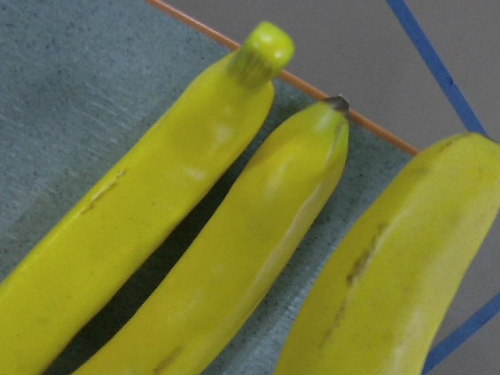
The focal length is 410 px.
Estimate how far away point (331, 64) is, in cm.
24.7
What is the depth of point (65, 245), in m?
0.162
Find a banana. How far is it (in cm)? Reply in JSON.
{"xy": [349, 365], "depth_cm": 11.0}
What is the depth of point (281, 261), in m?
0.169
